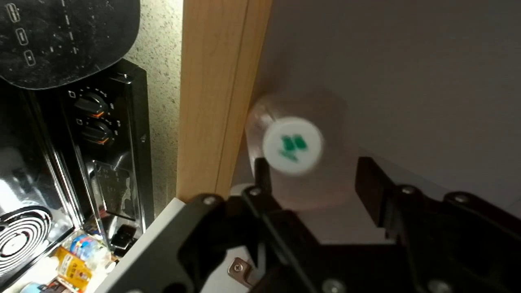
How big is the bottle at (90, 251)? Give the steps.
True size ≈ 17.5 cm
Opposite edges: (70, 235), (106, 264)
Size in pixels = √((106 − 70)² + (264 − 235)²) = 46 px
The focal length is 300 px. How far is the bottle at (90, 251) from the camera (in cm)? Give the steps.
Depth = focal length × true size ÷ size in pixels = 300 × 17.5 ÷ 46 = 114.1 cm
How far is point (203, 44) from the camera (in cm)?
23.2
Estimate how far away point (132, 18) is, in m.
0.557
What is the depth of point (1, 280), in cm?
90.9
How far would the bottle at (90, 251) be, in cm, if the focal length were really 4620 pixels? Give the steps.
Depth = focal length × true size ÷ size in pixels = 4620 × 17.5 ÷ 46 = 1757.6 cm
